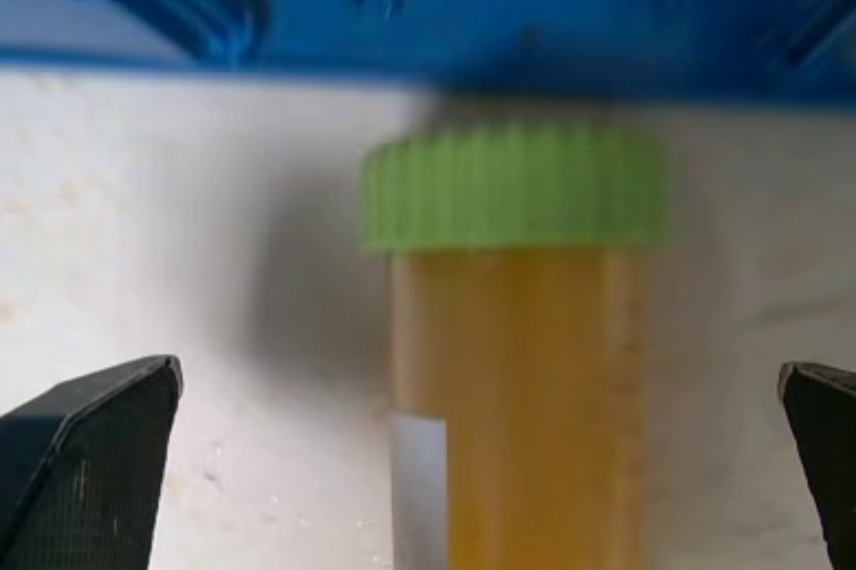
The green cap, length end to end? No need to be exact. 4 cm
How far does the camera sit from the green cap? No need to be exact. 9 cm
